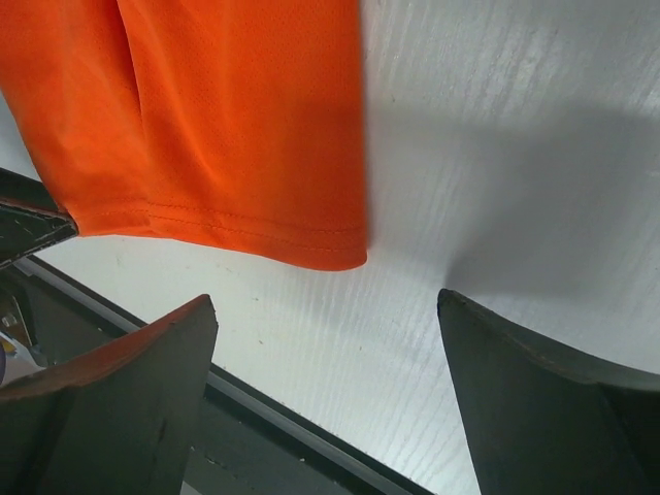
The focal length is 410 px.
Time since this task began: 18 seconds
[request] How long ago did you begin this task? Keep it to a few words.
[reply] 18 seconds ago
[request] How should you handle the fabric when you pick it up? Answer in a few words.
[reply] Pinch it gently and lift slowly.
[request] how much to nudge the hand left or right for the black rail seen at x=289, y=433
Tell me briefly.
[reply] Roughly 2.6 cm to the left for the black rail seen at x=289, y=433.
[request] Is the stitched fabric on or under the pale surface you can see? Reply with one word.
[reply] On
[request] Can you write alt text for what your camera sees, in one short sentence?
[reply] A robot's open gripper jaws reach towards a piece of orange fabric with a stitched hem.
